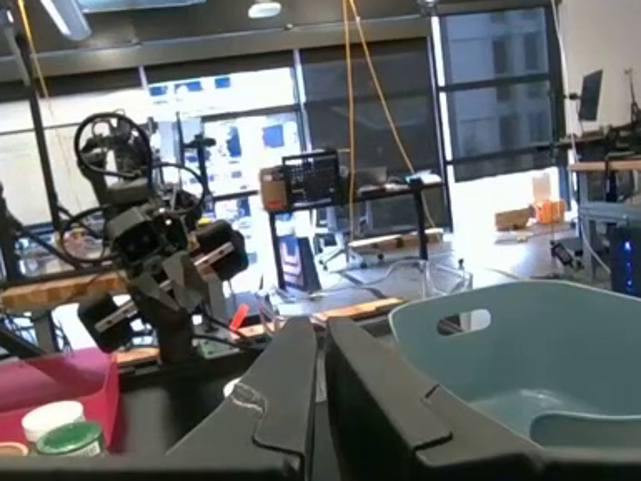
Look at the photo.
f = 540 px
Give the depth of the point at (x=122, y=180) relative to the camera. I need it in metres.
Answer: 0.61
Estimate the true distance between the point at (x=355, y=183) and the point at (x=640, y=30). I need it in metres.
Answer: 2.59
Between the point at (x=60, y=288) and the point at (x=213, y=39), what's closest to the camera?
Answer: point at (x=60, y=288)
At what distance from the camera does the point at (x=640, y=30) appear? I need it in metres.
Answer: 4.61
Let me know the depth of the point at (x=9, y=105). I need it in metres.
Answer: 3.88
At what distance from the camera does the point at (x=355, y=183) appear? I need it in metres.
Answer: 4.69
